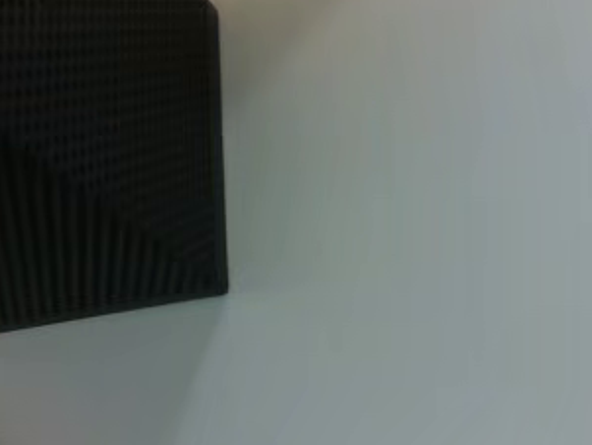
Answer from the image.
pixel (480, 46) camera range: 10.2 inches.
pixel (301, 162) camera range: 10.4 inches.
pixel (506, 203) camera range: 9.6 inches.
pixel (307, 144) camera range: 10.5 inches.
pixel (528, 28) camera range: 10.1 inches.
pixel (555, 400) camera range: 9.0 inches.
